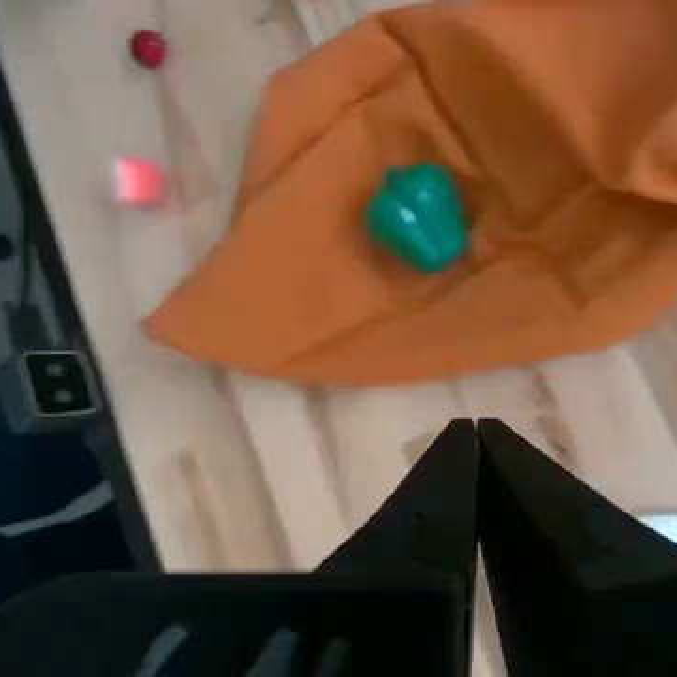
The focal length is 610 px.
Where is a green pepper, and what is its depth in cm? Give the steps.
Location: (414, 213)
Endpoints: (406, 168), (426, 272)
Apparent span = sqrt((426 - 406)**2 + (272 - 168)**2) = 106 px
Physical span ~ 5.2 cm
Distance = focal length * physical span / apparent span = 610 * 5.2 / 106 = 29.9 cm
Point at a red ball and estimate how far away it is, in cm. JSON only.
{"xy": [145, 44], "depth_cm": 38.9}
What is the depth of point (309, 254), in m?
0.330
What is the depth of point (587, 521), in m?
0.068
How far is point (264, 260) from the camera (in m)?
0.332
